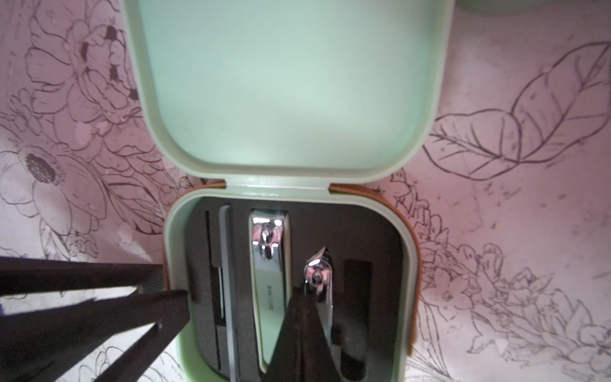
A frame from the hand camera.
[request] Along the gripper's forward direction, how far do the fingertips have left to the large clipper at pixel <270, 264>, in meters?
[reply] 0.006m
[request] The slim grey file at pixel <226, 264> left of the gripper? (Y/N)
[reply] Y
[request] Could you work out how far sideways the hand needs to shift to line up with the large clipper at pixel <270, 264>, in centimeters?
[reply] left 1.4cm
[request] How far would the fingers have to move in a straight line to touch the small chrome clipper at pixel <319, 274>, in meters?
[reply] 0.018m
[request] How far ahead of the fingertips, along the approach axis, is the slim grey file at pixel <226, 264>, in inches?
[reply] 0.4in
